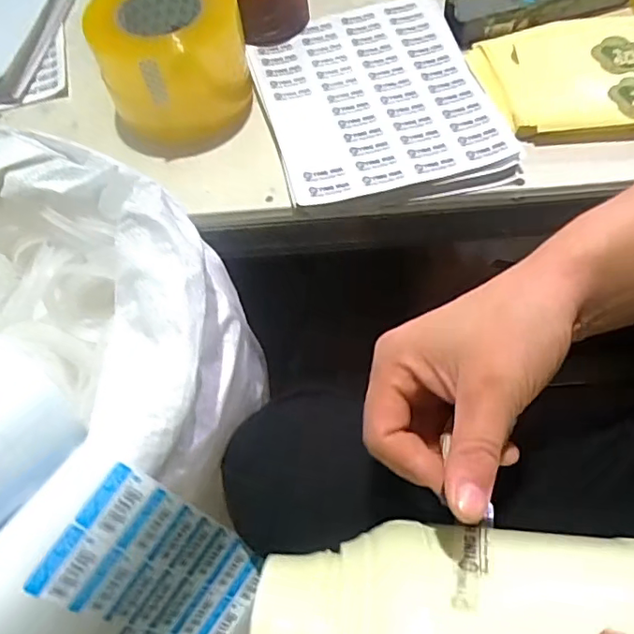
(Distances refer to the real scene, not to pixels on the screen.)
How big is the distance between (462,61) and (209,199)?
0.288 m

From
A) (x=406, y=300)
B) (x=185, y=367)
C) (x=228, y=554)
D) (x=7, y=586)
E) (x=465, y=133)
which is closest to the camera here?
(x=7, y=586)

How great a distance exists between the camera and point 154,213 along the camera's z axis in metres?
0.367

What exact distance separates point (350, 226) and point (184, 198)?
166mm

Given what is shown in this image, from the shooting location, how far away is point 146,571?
1.044 ft

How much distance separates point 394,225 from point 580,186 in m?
0.166

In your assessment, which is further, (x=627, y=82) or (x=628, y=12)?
(x=628, y=12)

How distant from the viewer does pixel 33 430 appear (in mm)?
308

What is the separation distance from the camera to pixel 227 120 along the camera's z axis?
58.8 centimetres

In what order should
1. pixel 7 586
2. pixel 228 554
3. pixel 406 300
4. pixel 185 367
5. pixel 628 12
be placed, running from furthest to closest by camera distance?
pixel 406 300
pixel 628 12
pixel 228 554
pixel 185 367
pixel 7 586

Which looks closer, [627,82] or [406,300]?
[627,82]

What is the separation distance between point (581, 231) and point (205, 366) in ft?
0.789

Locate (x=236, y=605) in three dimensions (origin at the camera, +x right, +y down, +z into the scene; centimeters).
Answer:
(-5.8, 20.7, 40.1)

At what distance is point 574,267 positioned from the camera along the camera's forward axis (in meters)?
0.264

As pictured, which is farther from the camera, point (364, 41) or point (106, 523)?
point (364, 41)

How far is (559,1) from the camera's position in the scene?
599 millimetres

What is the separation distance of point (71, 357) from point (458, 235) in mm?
369

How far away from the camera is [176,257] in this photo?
360 mm

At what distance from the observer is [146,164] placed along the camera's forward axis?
554 mm

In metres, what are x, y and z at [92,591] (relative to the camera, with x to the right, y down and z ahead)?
(-0.116, 0.141, 0.289)

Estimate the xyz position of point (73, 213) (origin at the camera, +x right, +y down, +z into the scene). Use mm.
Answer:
(-173, -74, 410)

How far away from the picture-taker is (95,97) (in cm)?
60.3

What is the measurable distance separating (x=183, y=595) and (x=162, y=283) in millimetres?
201
